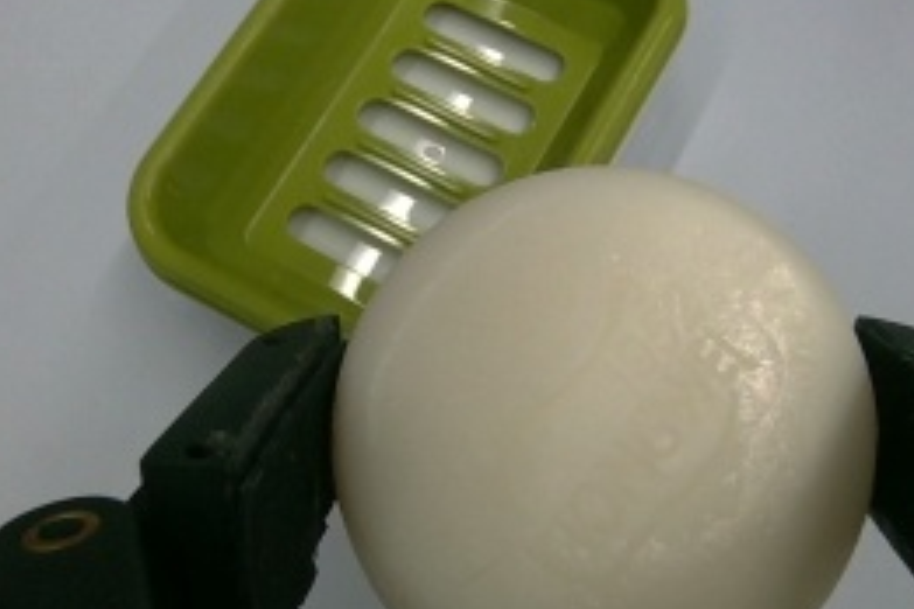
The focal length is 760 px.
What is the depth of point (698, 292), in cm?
8.2
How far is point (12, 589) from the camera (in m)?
0.06
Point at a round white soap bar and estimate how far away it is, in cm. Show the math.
Location: (604, 414)
Endpoints: (337, 441), (873, 441)
Apparent size = 873 - 337 = 536 px
Real size ≈ 5.9 cm
Depth = focal length · real size / apparent size = 760 · 5.9 / 536 = 8.4 cm
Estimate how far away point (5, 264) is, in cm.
20.3
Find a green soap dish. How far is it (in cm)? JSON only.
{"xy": [439, 64], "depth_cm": 21.1}
